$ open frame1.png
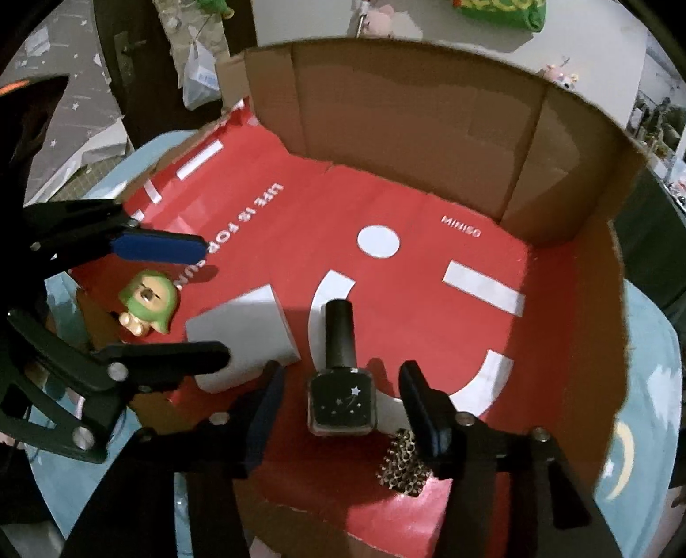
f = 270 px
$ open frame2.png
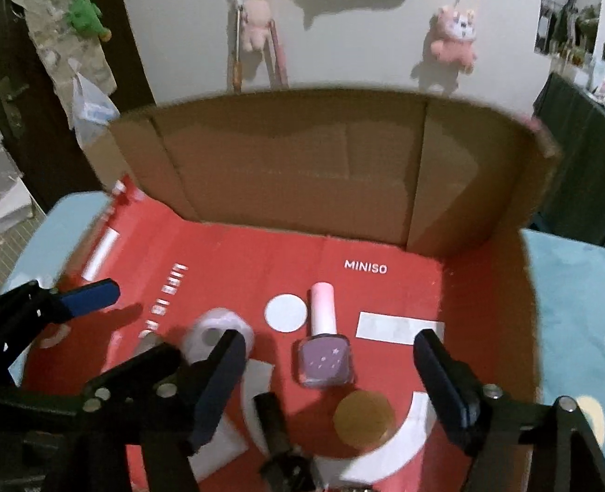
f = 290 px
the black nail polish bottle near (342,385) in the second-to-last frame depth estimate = 12.3 cm
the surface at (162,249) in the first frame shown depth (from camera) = 12.6 cm
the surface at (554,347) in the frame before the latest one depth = 12.8 cm
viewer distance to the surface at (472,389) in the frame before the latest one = 13.6 cm
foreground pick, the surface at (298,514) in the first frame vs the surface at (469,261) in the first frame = the surface at (298,514) in the first frame
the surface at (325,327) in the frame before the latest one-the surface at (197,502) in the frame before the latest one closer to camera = the surface at (197,502) in the frame before the latest one
